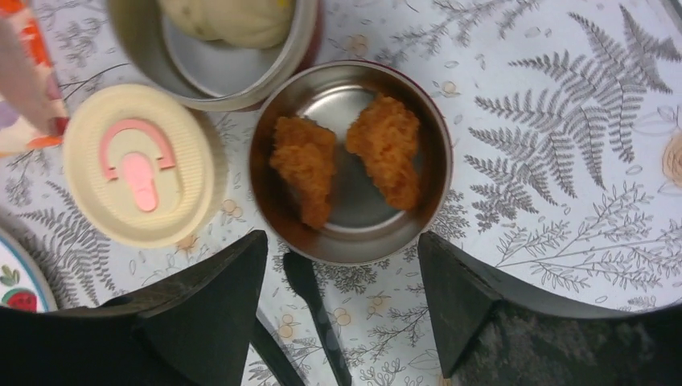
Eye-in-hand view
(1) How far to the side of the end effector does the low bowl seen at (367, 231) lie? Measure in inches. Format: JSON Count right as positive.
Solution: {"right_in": 0.7}
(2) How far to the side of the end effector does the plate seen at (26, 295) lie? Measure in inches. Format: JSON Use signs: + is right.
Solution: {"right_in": -10.2}
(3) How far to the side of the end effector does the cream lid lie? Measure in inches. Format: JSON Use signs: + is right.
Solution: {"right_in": -5.4}
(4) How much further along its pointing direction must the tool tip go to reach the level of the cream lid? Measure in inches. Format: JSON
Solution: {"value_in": 3.3}
